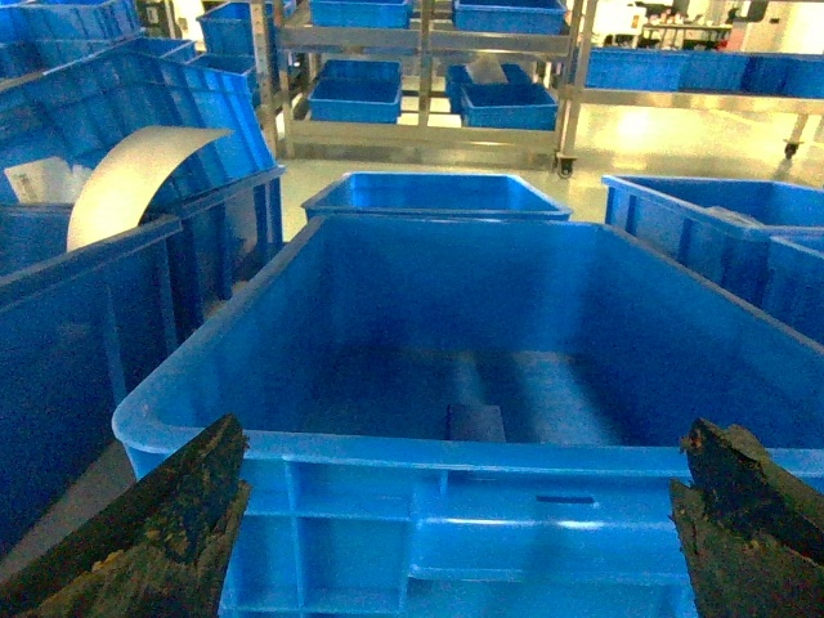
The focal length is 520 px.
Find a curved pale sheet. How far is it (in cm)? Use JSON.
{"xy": [119, 192], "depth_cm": 48.8}
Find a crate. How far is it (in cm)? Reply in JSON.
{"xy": [482, 189], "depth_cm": 98.1}
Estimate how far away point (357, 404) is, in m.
0.504
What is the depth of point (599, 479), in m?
0.169
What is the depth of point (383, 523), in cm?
18.2
